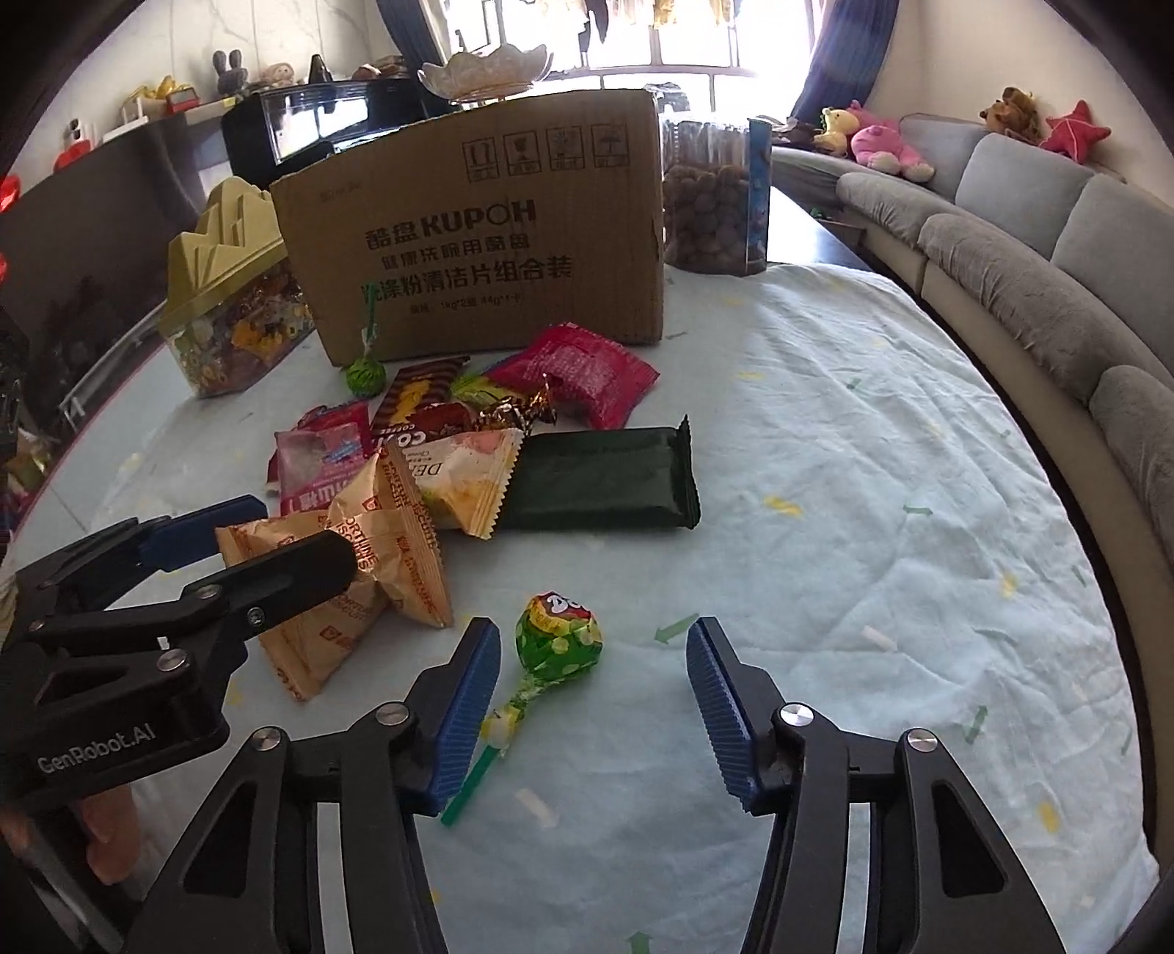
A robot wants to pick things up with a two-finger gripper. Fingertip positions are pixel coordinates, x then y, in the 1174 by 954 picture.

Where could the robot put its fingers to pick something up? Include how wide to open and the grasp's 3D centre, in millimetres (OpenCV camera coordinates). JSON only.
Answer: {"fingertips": [[503, 616], [593, 716]], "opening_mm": 44, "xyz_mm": [-14, 47, 128]}

